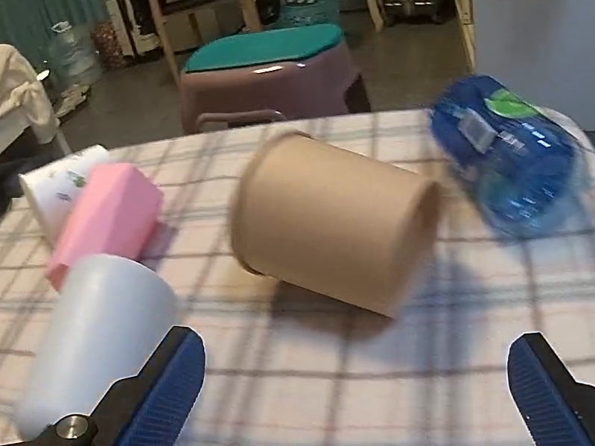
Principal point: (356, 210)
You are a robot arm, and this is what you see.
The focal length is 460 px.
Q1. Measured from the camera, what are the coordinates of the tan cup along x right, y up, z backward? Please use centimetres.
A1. [-1.0, -0.5, -20.9]

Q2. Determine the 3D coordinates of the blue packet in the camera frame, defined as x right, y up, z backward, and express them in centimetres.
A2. [8.4, 2.5, -24.8]

